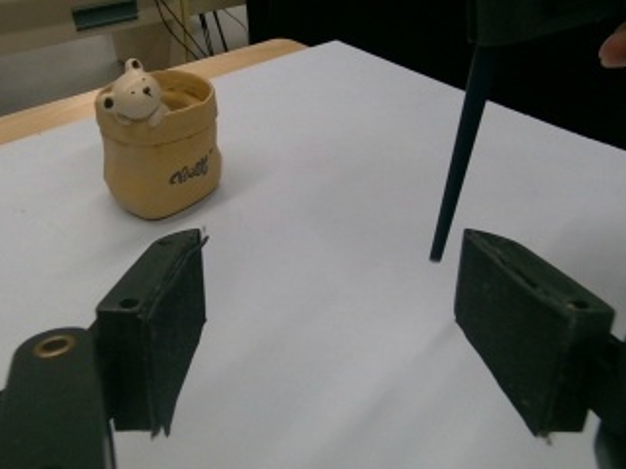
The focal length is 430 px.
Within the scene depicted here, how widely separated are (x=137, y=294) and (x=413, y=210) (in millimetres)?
279

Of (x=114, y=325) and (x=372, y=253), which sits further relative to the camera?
(x=372, y=253)

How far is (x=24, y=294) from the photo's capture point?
0.237 m

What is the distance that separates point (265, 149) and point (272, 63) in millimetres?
198

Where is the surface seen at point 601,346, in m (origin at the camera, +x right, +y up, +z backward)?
(0.043, -0.017, -0.066)

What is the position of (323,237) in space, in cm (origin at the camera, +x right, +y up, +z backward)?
(0.7, -0.2, -29.6)

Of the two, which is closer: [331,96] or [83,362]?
[83,362]

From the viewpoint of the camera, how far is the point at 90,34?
132.8 cm

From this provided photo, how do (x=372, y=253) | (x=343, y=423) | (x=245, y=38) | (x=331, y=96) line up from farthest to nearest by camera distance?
(x=245, y=38)
(x=331, y=96)
(x=372, y=253)
(x=343, y=423)

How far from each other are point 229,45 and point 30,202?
1677 mm

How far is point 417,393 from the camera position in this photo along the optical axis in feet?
0.717

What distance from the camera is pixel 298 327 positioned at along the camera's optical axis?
240 mm

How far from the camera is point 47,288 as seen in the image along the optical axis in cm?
24.2

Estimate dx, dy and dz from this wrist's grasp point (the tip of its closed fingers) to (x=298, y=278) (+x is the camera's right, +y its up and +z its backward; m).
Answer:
(-0.012, -0.020, -0.153)

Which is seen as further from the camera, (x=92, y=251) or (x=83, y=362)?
(x=92, y=251)

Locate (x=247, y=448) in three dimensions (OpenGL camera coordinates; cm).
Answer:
(-3.0, -9.7, -19.0)

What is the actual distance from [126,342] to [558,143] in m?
0.454

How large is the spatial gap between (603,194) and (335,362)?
0.283 metres

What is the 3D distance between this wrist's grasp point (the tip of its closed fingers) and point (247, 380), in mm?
125

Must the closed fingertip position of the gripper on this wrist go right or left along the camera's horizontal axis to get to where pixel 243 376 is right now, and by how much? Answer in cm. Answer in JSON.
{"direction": "left", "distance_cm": 3.8}

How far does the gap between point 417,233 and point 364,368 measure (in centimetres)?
11.9

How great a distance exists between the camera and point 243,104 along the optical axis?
0.433 meters

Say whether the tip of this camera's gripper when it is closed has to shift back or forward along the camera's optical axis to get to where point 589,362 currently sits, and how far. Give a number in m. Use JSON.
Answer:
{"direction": "back", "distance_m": 0.048}

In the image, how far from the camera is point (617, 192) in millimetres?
366

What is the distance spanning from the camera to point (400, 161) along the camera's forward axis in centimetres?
37.6

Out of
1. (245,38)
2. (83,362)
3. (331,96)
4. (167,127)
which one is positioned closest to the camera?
(83,362)

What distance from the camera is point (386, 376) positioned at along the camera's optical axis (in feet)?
0.734
